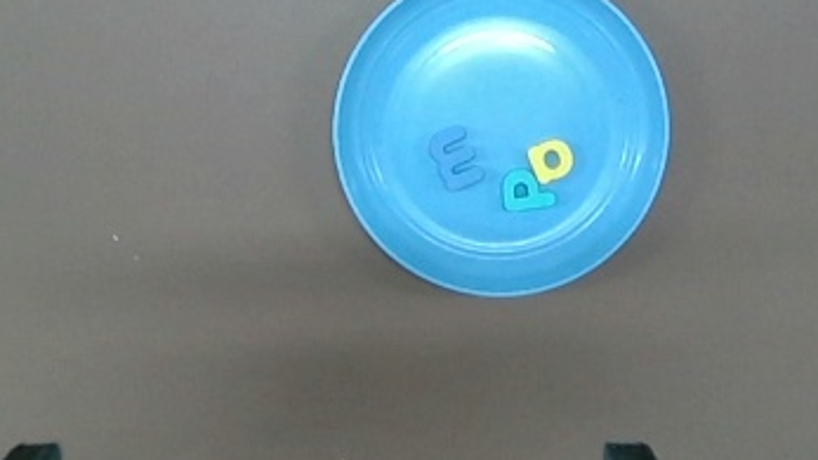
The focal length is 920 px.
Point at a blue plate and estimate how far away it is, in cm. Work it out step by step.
Pixel: (498, 107)
Opposite edges: (333, 130), (668, 130)
Span in the image = 668 − 333 = 335 px
Actual span ≈ 19.7 cm
Distance = focal length × actual span / span in the image = 920 × 19.7 / 335 = 54.1 cm
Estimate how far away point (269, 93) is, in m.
0.565
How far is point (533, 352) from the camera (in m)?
0.571
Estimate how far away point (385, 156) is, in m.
0.552
